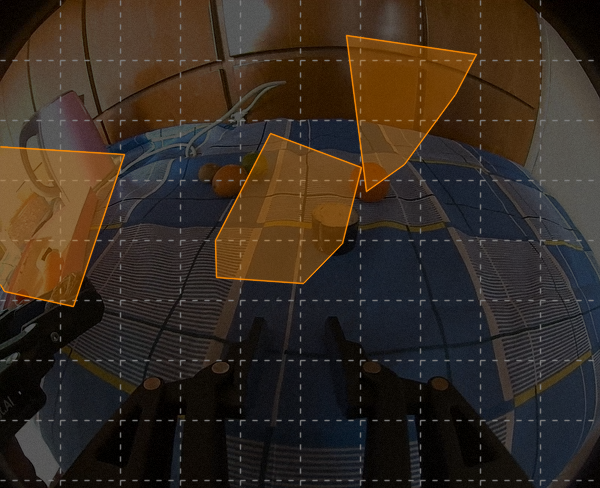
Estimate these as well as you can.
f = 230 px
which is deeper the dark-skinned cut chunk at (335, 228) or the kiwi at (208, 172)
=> The kiwi sits farther back.
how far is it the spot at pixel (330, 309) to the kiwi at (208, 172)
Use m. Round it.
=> Roughly 0.22 m.
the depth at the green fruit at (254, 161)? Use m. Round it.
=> About 0.24 m from the camera.
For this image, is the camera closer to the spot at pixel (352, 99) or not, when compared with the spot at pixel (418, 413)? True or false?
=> false
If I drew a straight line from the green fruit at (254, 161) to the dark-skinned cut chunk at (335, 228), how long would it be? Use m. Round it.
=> They're about 0.14 m apart.
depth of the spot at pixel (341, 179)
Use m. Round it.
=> Somewhere near 0.24 m.
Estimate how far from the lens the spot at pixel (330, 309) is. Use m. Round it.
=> It's about 0.13 m away.
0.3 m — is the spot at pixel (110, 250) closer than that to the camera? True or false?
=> true
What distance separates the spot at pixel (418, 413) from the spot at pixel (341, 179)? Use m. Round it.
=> Somewhere around 0.23 m.
